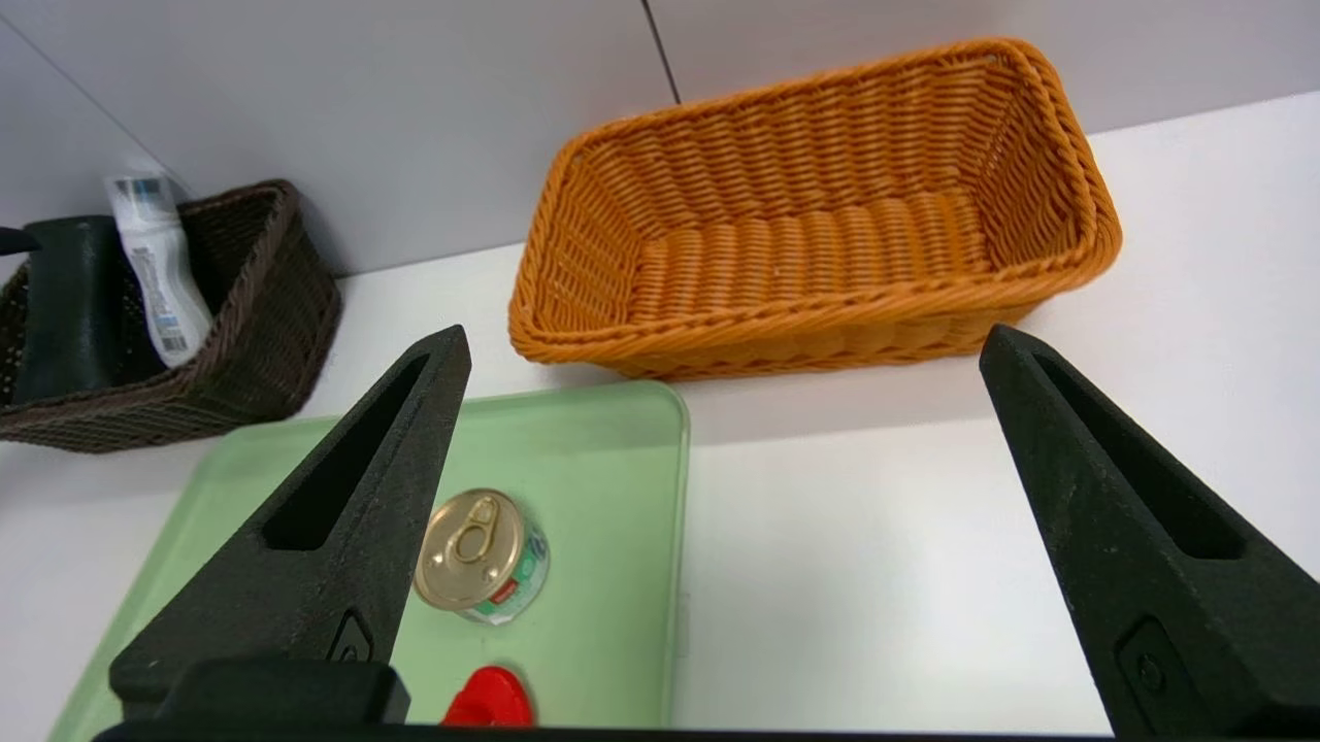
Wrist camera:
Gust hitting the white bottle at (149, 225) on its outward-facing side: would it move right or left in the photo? Right
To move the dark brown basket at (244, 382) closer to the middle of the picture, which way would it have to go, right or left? Right
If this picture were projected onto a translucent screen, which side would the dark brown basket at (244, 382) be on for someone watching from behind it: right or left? Right
